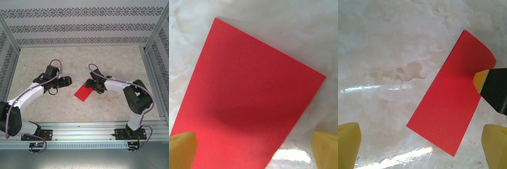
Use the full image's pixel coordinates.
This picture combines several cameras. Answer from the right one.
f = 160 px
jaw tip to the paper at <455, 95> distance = 18 cm.
